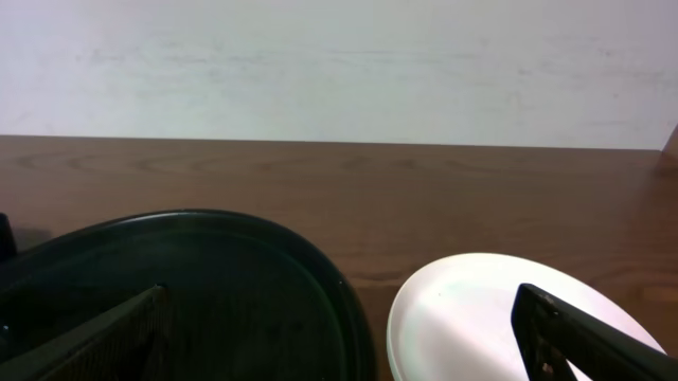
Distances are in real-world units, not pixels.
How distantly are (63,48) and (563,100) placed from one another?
828 millimetres

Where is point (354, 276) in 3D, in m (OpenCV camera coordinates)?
(0.018, 0.085, 0.334)

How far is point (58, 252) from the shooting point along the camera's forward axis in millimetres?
342

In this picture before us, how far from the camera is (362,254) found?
1.187ft

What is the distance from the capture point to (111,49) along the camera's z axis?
55.2cm

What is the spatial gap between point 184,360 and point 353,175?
32.9 centimetres

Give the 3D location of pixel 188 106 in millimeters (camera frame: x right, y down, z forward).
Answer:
(-257, -144, 595)

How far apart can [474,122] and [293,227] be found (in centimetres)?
37.7

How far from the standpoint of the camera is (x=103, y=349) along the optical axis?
2.71 inches

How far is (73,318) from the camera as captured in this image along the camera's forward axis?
0.933 ft

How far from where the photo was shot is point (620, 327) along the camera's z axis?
254 millimetres

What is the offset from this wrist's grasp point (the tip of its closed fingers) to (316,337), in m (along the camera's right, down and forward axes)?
(-0.015, 0.083, 0.178)

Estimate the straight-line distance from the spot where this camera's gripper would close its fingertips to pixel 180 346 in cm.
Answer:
22.5

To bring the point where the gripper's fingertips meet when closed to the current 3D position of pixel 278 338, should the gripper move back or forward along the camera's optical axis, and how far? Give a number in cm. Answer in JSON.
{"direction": "forward", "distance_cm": 17.7}

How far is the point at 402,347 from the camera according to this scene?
0.257 m

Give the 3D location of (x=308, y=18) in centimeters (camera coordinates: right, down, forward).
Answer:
(-4.1, -25.6, 51.4)

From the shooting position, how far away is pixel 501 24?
51.0 centimetres

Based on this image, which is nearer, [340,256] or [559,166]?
[340,256]

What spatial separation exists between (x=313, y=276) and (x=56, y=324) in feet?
0.704

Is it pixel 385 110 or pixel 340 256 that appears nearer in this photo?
pixel 340 256

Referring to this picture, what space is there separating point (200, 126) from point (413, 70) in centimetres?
37.9

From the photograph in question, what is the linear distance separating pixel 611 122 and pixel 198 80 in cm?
70.3

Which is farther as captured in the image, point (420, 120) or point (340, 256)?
point (420, 120)

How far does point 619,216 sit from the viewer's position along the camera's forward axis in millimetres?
429

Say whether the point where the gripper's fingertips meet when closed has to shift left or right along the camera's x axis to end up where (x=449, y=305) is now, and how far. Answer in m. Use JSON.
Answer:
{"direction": "right", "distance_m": 0.098}
